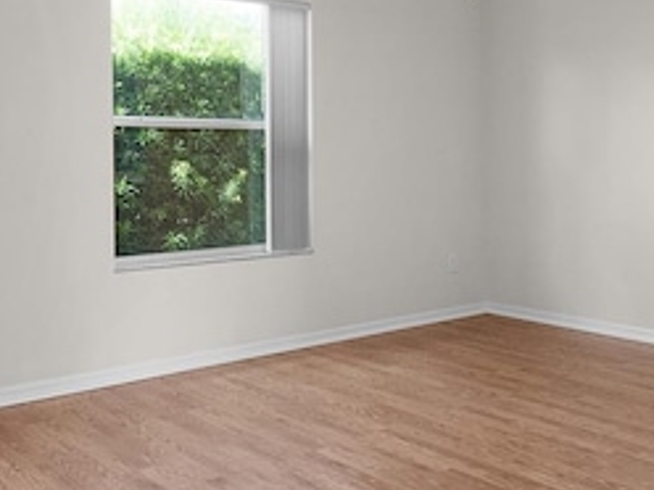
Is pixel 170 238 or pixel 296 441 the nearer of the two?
pixel 296 441

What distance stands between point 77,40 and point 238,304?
1.67 meters

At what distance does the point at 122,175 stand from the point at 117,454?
1.66 m

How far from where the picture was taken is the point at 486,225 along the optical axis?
19.8 feet

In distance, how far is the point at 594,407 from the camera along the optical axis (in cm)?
371

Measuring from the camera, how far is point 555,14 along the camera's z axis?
17.5 feet

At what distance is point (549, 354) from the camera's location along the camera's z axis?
4750 millimetres

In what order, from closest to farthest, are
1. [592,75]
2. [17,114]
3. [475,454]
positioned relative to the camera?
[475,454], [17,114], [592,75]

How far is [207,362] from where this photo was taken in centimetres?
479

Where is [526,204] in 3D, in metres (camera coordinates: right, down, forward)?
(1.43, -0.29, 5.71)

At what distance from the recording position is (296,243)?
17.1 feet

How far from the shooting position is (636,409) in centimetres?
364

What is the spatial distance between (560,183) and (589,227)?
0.38 meters

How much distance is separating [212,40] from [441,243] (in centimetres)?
215

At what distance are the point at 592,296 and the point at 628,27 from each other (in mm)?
1774

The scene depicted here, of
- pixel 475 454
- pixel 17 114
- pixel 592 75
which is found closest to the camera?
pixel 475 454

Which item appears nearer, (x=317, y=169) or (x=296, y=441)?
(x=296, y=441)

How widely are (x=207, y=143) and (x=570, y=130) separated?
2.37 metres

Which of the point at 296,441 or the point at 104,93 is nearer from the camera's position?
the point at 296,441

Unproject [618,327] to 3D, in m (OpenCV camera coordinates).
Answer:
(1.89, 0.53, 5.13)

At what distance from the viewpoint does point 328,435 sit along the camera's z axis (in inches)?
138

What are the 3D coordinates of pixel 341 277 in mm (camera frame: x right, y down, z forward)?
(123, 199, 5355)

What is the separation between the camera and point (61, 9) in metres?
4.22
